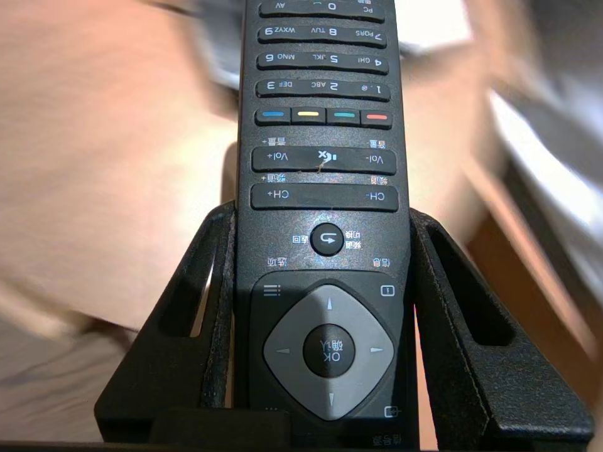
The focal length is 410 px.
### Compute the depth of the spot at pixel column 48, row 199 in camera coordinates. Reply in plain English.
0.240 m, roughly.

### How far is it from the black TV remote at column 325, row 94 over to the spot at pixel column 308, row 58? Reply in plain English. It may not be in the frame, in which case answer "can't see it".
I get 0.012 m.

